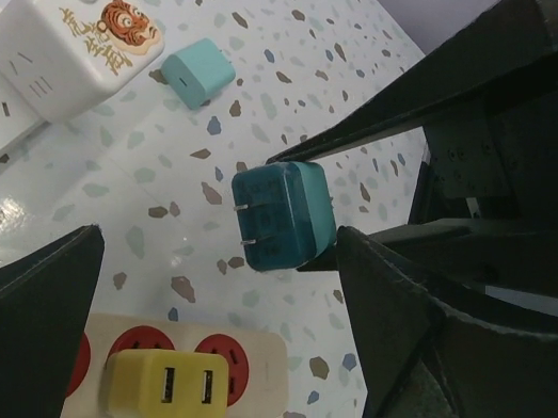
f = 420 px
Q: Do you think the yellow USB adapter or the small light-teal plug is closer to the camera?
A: the yellow USB adapter
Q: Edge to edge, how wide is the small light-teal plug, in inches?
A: 1.9 inches
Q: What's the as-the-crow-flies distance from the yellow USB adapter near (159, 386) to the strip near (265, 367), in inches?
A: 3.9 inches
